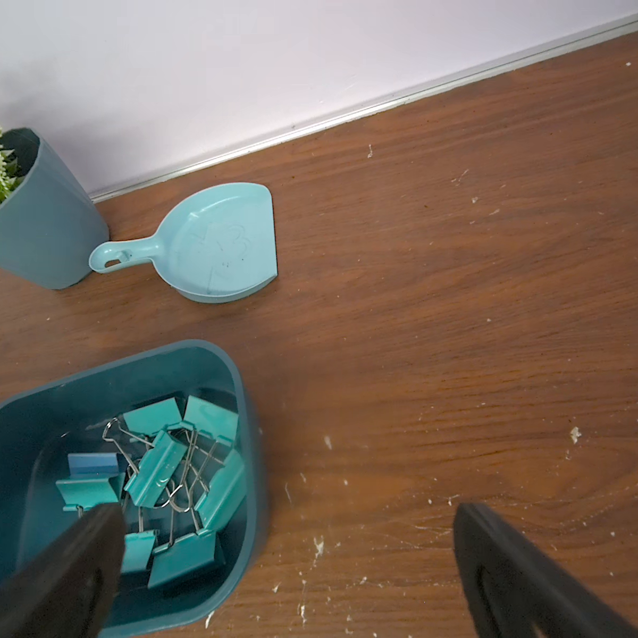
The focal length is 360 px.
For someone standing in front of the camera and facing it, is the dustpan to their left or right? right
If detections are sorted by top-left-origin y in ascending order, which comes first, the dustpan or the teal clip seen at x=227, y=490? the dustpan
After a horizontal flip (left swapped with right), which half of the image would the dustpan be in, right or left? right
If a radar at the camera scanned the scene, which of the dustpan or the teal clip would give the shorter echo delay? the teal clip
